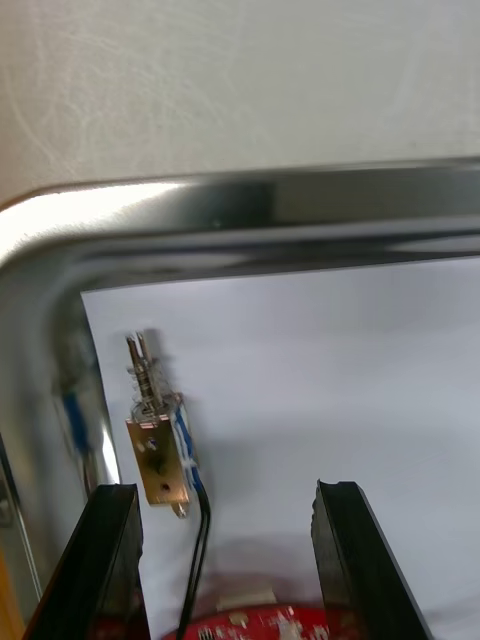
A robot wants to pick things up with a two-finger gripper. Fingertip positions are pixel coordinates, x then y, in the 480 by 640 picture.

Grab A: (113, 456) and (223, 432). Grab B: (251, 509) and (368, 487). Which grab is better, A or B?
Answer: A

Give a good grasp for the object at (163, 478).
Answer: [[103, 436], [222, 412]]

